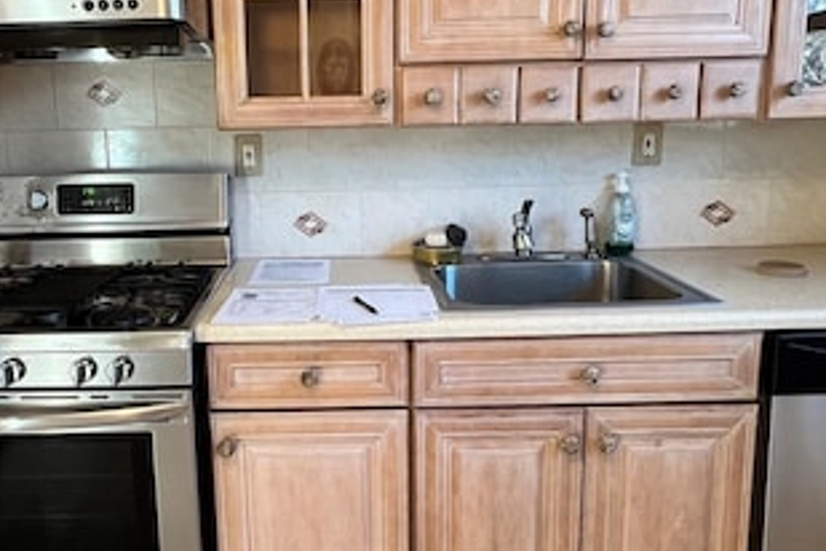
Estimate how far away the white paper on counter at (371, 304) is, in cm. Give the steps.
Edges: (317, 306), (437, 302)
True size ≈ 28.2 cm
Apparent size = sqrt((437 - 317)^2 + (306 - 302)^2) = 120 px
Focal length ≈ 740 px
Distance from the camera = focal length * true size / apparent size = 740 * 28.2 / 120 = 173.9 cm
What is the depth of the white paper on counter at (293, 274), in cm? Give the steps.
Edges: (250, 272), (330, 272)
True size ≈ 22.3 cm
Apparent size = 330 - 250 = 80 px
Distance from the camera = focal length * true size / apparent size = 740 * 22.3 / 80 = 206.3 cm
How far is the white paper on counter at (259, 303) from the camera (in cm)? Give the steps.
Edges: (219, 308), (318, 306)
True size ≈ 23.3 cm
Apparent size = sqrt((318 - 219)^2 + (308 - 306)^2) = 99 px
Distance from the camera = focal length * true size / apparent size = 740 * 23.3 / 99 = 174.2 cm
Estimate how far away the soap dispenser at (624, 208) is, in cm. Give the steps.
Edges: (624, 172), (621, 255)
True size ≈ 24.2 cm
Apparent size = sqrt((624 - 621)^2 + (255 - 172)^2) = 83 px
Distance from the camera = focal length * true size / apparent size = 740 * 24.2 / 83 = 215.8 cm
